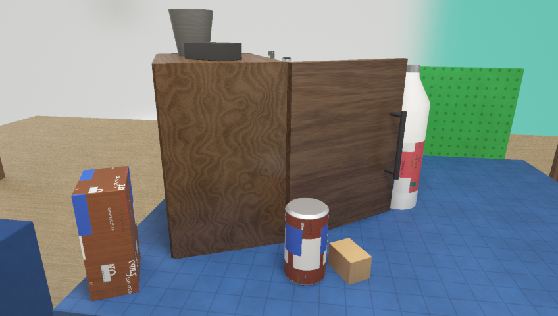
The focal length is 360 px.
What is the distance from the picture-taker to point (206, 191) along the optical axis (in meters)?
0.602

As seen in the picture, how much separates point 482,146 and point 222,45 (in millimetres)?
1086

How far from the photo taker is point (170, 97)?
540 millimetres

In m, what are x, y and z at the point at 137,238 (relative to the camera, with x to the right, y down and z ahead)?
(-0.233, 0.133, 0.597)

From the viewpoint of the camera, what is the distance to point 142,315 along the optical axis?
0.500 metres

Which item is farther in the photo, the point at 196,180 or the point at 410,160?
the point at 410,160

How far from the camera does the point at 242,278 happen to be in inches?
22.77

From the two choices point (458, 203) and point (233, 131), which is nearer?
point (233, 131)

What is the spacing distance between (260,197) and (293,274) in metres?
0.144

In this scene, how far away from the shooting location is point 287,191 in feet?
2.109

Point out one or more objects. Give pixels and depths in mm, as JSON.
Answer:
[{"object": "box", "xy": [213, 51], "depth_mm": 581}, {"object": "cup", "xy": [191, 26], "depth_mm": 664}]

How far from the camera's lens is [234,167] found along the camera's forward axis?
60.3 centimetres

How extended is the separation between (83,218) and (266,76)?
0.330m

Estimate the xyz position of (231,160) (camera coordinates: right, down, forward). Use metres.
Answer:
(-0.077, 0.004, 0.598)

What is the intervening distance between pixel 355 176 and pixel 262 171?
200 millimetres

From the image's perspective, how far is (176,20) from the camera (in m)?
0.664

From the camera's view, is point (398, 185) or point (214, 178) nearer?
point (214, 178)

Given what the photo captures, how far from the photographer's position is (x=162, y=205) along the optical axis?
2.685 feet
